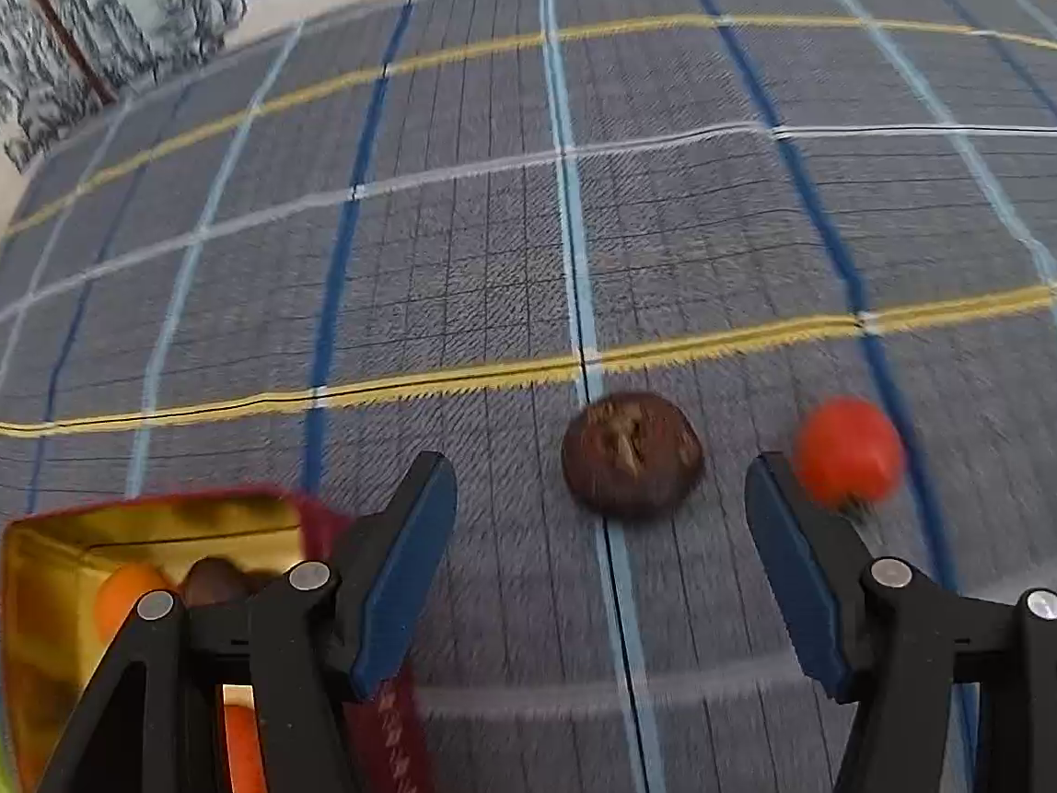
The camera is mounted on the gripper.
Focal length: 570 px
If someone named the wrong side of the dark brown round fruit at pixel (x=633, y=451) for the red tomato-like fruit at pixel (x=849, y=451) from the camera's view, which side would the error say: right or left?
left

In the camera's view, which way would the dark brown round fruit at pixel (x=633, y=451) need to slide to line up with the red tomato-like fruit at pixel (x=849, y=451): left or right?
right

